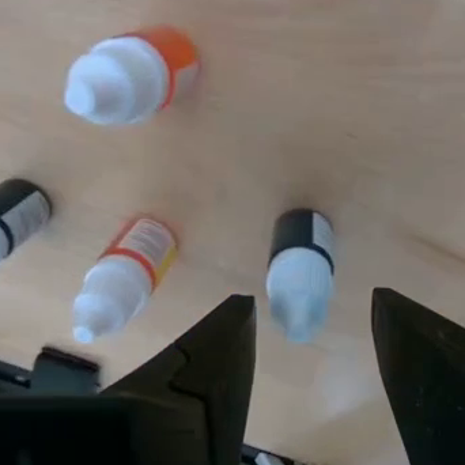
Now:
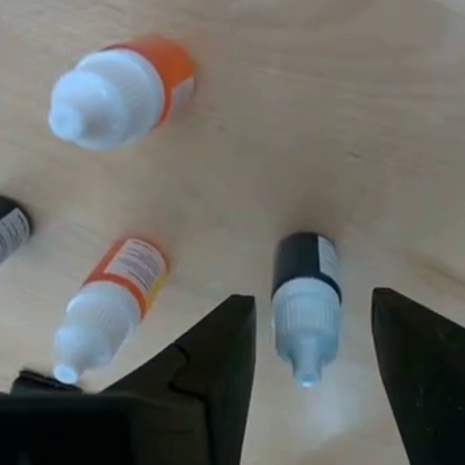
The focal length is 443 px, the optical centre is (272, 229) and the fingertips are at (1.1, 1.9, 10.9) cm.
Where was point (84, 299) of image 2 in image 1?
[100, 270]
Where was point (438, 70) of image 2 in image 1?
[426, 52]
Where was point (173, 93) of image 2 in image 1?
[177, 76]
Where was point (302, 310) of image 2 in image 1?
[294, 275]
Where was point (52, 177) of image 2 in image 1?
[69, 161]
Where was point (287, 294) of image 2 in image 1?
[281, 262]
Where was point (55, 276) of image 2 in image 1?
[72, 254]
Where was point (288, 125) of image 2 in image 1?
[285, 108]
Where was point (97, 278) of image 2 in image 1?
[111, 252]
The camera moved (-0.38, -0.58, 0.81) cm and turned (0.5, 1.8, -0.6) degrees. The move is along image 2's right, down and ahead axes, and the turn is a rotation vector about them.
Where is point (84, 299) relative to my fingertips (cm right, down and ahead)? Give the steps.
In image 1: (100, 270)
Lens distortion: small
With the camera's turn undone = (100, 270) rotated by (-0.5, -1.8, 0.6) degrees = (83, 273)
Disparity in y = 273 - 299 = -26 px
Pixels from centre = 273 - 229 = 44 px
Depth = (focal length · move down - pixels from centre · move ahead) / disparity = (443 · (-0.58) - 44 · 0.81) / (-26) = (-256.94 - 35.64) / (-26) = -292.58 / (-26) = 11.3 cm
Right of the camera = (x - centre x) · depth / focal length = (84 - 272) · 11.3 / 443 = -4.8 cm
Down from the camera = (y - centre y) · depth / focal length = (299 - 229) · 11.3 / 443 = 1.8 cm
Offset = (right, down, depth) - fingertips = (-4.8, 1.8, 11.3) - (1.1, 1.9, 10.9) = (-5.9, -0.1, 0.4) cm
Between the fingers? no
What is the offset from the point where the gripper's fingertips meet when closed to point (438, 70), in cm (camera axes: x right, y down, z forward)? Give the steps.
In image 1: (426, 52)
Lens distortion: small
With the camera's turn undone = (426, 52) rotated by (-0.5, -1.8, 0.6) degrees = (412, 60)
Disparity in x = 412 - 438 = -26 px
Pixels from centre = 412 - 272 = 140 px
Depth = (focal length · move right - pixels from centre · move ahead) / disparity = (443 · (-0.38) - 140 · 0.81) / (-26) = (-168.34 - 113.4) / (-26) = -281.74 / (-26) = 10.8 cm
Right of the camera = (x - centre x) · depth / focal length = (438 - 272) · 10.8 / 443 = 4.0 cm
Down from the camera = (y - centre y) · depth / focal length = (70 - 229) · 10.8 / 443 = -3.9 cm
Offset = (right, down, depth) - fingertips = (4.0, -3.9, 10.8) - (1.1, 1.9, 10.9) = (2.9, -5.8, -0.1) cm
Between the fingers? no
